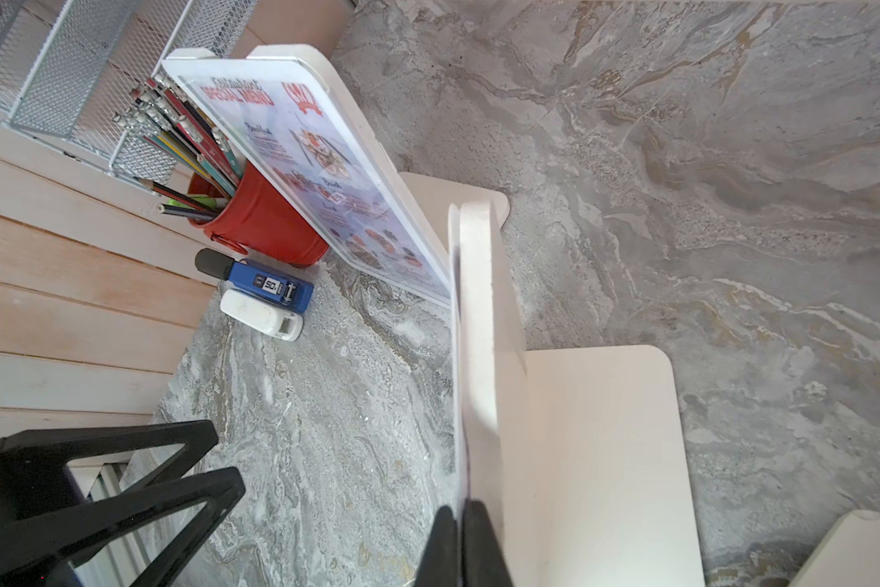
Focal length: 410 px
If I crop the image to keep only what lies right of the gripper, will the DIM SUM INN menus at (275, 99) still be in the crop? -> no
If the gripper shifted slightly left, as seen from its camera, would its distance to the DIM SUM INN menus at (275, 99) become larger or smaller? -> smaller
